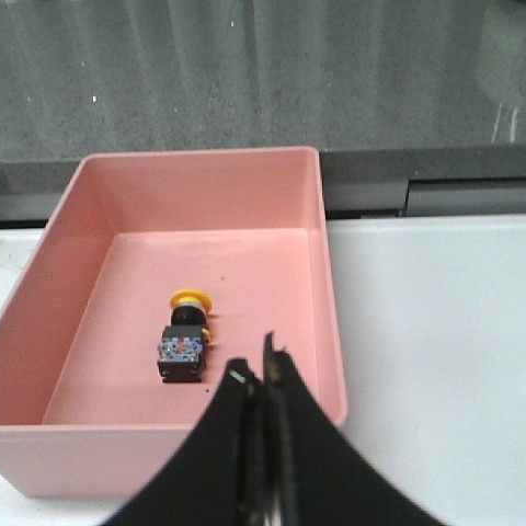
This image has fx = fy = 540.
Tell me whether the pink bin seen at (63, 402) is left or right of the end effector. left
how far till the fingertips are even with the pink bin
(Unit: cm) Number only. 27.3
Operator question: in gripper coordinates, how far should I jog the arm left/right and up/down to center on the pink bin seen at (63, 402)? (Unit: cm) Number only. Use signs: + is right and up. [-15.9, -20.2]
